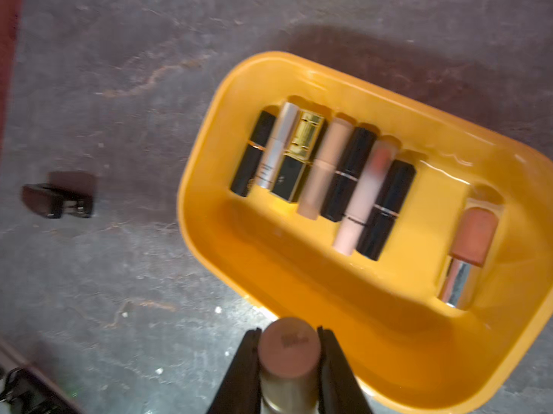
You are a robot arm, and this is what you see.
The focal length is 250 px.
What's the z-distance of the point at <514, 247> from the camera?
6 inches.
Estimate the distance from the camera to the point at <460, 236>.
7 inches.
The point at <454, 118> is how far from the camera?
6 inches.
Work out how much farther the point at <148, 186> lies from the camera than the point at <525, 95> does.
6 inches.
Kindly provide the distance between the point at <454, 118> and the point at <514, 247>.
4 inches.
Who is nearer to the camera, the point at <403, 255> or the point at <532, 207>?
The point at <532, 207>.
Kindly provide the distance between the point at <148, 186> and the point at <460, 236>.
13 inches.
